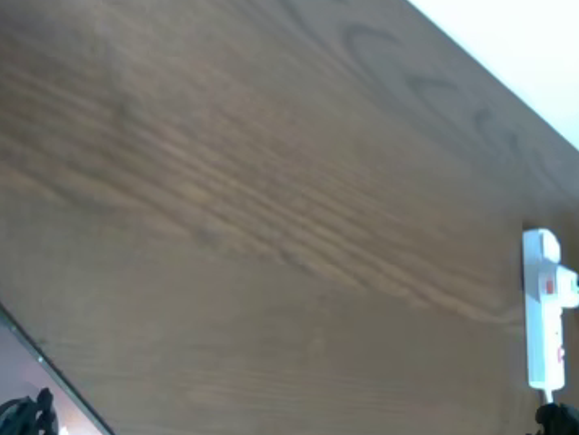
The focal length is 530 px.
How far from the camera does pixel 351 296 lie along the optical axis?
461mm

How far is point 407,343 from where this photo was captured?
0.501 m

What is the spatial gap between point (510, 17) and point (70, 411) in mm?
628

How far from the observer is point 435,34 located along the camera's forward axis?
649 mm

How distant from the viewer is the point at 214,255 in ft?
1.239

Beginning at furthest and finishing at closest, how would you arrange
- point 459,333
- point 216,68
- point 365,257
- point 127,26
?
point 459,333
point 365,257
point 216,68
point 127,26

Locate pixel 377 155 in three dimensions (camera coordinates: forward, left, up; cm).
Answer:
(52.6, -8.7, 6.1)

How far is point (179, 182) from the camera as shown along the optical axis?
0.370 m

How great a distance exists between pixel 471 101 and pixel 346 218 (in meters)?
0.311

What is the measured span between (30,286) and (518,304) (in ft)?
1.900

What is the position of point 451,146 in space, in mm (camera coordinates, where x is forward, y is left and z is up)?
(626, -193, 83)

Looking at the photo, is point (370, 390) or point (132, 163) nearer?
point (132, 163)

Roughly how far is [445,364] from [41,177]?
418 millimetres

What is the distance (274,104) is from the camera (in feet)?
1.465

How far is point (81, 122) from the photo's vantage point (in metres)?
0.333

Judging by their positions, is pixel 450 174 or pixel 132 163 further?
pixel 450 174

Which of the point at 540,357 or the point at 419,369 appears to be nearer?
the point at 419,369

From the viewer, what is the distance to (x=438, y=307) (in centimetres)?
54.7

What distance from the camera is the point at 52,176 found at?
1.032 feet

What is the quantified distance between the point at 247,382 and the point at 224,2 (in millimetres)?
296

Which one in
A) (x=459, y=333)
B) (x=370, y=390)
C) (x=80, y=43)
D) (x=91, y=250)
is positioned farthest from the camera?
(x=459, y=333)

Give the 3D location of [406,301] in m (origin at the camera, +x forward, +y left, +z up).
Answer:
(0.513, -0.115, -0.083)

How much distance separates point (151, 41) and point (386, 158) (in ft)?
0.846
